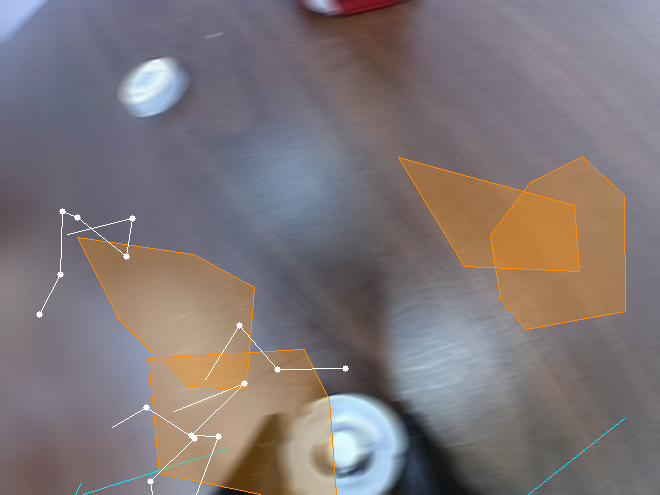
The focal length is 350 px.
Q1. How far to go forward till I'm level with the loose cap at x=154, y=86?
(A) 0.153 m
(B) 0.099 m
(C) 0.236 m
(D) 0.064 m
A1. B

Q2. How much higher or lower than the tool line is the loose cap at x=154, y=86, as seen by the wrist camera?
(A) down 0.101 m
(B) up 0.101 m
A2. B

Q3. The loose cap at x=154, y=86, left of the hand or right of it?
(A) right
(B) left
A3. B

